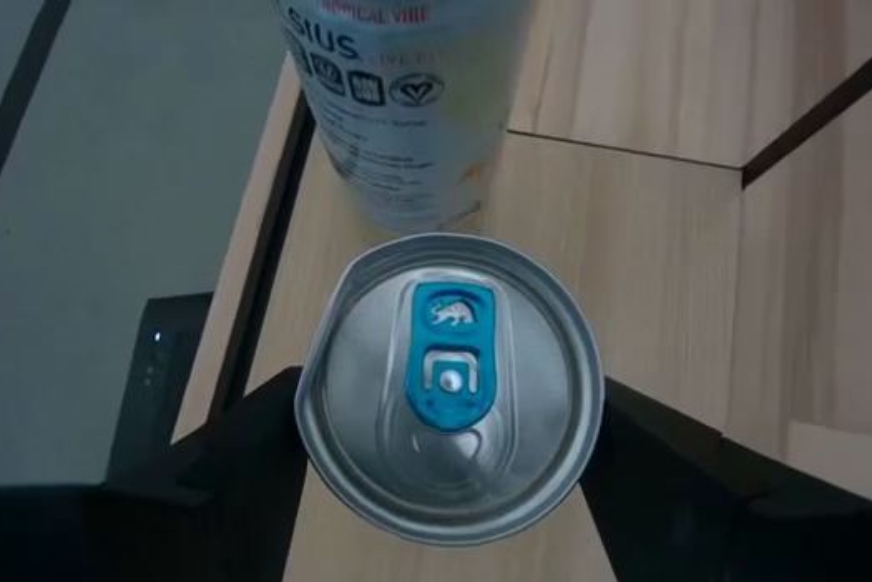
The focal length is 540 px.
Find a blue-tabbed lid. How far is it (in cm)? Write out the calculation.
Position in the image: (450, 376)
Edge pixels: (450, 281), (450, 431)
Size in the image = 431 - 281 = 150 px
Physical size ≈ 2.4 cm
Depth = focal length · physical size / size in the image = 540 · 2.4 / 150 = 8.6 cm
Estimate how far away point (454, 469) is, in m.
0.08
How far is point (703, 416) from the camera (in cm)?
21.3
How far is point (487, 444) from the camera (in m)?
0.08
